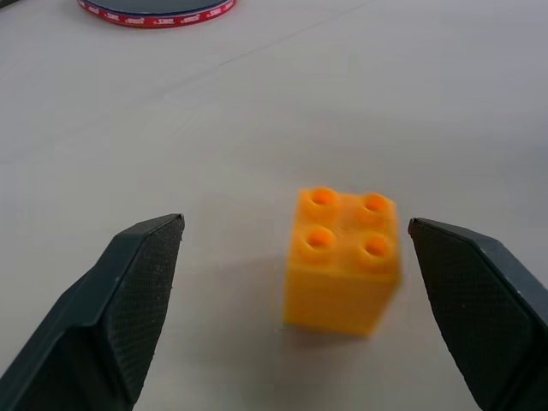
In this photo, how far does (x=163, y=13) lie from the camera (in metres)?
0.292

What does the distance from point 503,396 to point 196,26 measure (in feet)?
1.113

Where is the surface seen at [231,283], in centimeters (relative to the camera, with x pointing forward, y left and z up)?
(12.4, 1.6, -2.8)

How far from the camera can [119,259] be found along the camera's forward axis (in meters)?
0.067

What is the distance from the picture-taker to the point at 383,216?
0.108m

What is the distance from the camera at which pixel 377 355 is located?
0.364 feet

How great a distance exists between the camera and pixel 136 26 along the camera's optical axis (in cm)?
30.0

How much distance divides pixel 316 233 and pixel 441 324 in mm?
41

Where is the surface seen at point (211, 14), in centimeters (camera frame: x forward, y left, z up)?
(30.3, 5.6, 17.5)

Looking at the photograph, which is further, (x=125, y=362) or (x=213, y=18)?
(x=213, y=18)

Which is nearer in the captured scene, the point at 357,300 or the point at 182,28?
the point at 357,300

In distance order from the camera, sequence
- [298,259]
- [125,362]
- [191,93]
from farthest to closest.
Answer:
[191,93]
[298,259]
[125,362]

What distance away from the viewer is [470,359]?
0.232ft

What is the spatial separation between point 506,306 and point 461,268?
14 millimetres

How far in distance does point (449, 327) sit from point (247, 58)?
0.250 meters

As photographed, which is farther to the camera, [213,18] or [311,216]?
[213,18]

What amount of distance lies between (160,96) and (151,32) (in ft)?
0.350

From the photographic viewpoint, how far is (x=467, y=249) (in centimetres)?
7.3

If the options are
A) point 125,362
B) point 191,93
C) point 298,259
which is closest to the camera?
point 125,362

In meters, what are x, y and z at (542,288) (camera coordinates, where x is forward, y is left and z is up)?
(0.062, -0.050, -0.015)

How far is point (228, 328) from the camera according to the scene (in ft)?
0.377

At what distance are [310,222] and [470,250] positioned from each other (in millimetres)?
48

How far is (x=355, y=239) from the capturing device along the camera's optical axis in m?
0.104
